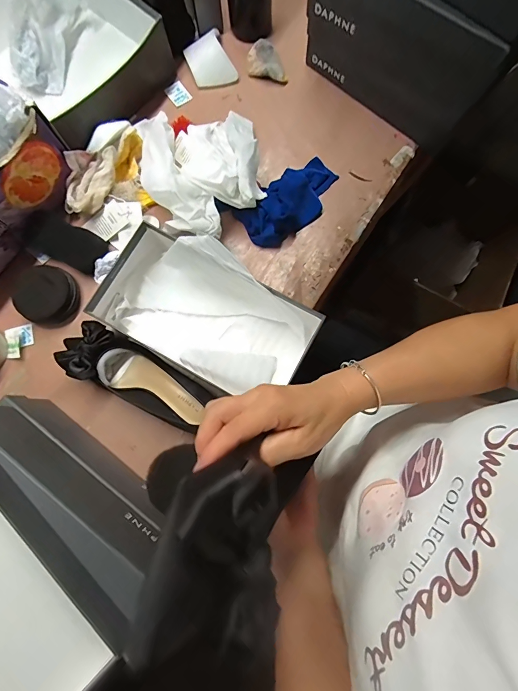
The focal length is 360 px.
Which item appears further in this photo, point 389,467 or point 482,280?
point 482,280

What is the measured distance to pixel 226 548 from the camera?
180 mm

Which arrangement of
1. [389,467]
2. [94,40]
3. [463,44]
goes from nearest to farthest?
[389,467] → [463,44] → [94,40]

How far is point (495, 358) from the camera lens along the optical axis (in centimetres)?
33.3

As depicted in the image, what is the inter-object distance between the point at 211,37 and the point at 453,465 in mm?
740

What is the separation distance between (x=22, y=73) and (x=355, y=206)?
0.618m

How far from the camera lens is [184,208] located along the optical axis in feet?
1.692

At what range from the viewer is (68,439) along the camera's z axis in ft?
1.553

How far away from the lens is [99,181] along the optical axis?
56.2cm

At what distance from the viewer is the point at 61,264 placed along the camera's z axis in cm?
57.5

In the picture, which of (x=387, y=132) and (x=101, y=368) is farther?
(x=387, y=132)

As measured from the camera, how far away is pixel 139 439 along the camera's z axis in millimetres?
553

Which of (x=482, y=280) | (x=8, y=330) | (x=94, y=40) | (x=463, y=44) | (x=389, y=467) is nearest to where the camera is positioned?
(x=389, y=467)

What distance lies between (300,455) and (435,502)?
10.3cm

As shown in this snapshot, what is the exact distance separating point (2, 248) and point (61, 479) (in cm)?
38.5

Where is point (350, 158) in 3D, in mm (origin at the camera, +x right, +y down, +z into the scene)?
(157, -320, 609)

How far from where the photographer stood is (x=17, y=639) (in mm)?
333

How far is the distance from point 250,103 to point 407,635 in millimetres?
745

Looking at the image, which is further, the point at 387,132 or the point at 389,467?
the point at 387,132

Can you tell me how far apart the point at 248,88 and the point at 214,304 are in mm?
404

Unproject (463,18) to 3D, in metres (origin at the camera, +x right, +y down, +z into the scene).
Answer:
(0.245, -0.392, 0.426)

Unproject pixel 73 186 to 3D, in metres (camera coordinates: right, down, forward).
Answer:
(-0.300, -0.257, 0.574)

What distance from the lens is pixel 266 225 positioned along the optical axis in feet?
1.861
